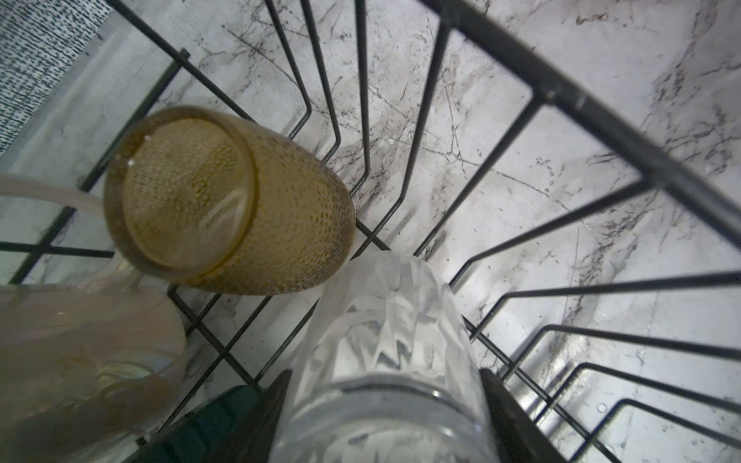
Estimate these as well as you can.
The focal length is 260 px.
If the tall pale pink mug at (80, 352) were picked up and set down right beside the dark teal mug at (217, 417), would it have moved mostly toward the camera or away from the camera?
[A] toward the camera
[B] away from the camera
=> [A] toward the camera
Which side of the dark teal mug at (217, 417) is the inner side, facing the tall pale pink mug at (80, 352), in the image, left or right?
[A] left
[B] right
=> [A] left
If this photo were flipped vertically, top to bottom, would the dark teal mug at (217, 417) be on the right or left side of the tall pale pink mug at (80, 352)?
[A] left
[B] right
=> [B] right
